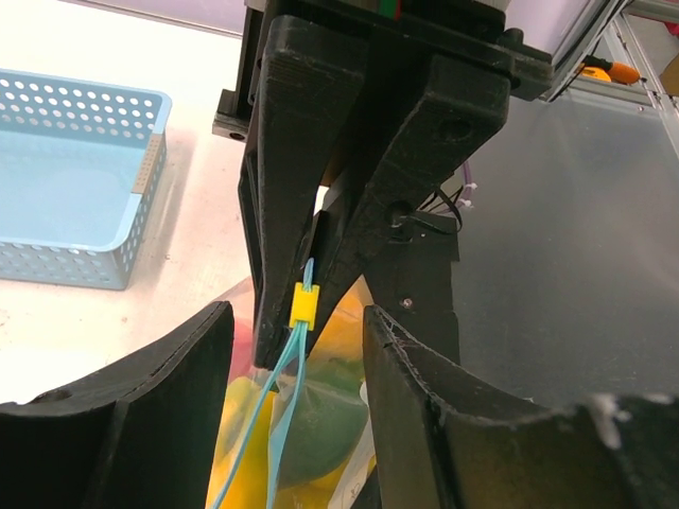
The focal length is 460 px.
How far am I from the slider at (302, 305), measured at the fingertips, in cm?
0.5 centimetres
